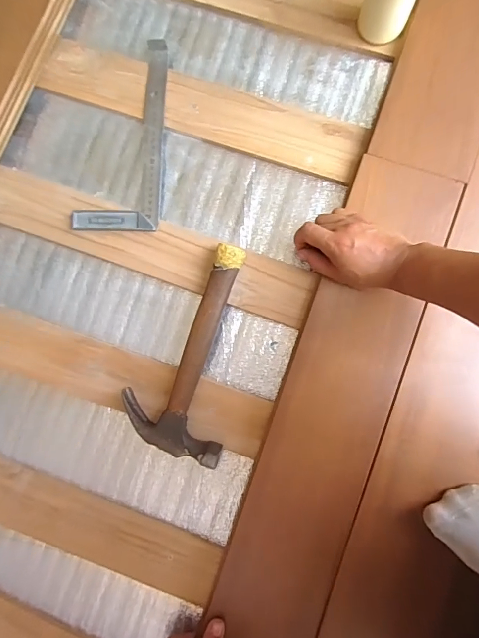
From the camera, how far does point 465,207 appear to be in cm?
48.1

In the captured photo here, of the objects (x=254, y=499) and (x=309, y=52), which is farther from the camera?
(x=309, y=52)

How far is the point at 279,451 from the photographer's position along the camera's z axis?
47.9 centimetres

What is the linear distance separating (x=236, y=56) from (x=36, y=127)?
0.979 ft

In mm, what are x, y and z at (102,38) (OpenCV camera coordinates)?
(-192, -393, 534)

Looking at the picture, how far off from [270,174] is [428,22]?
273mm

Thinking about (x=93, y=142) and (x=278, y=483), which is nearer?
(x=278, y=483)

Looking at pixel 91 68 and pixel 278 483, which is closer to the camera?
pixel 278 483

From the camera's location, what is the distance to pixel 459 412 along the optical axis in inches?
18.79

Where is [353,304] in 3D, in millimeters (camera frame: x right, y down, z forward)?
(146, -19, 489)

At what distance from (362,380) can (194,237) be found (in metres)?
0.293

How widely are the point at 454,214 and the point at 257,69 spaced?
1.080 feet

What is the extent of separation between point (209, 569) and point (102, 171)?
55.7cm

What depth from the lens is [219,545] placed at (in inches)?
19.96

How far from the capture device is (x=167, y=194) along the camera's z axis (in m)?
0.529

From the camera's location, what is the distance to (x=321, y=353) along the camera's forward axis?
491 millimetres

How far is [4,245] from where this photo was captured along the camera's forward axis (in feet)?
1.762

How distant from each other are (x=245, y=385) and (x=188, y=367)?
0.083 meters

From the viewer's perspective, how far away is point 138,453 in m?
0.518

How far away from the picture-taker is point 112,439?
522 mm

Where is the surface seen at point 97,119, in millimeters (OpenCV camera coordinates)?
(-198, -278, 531)
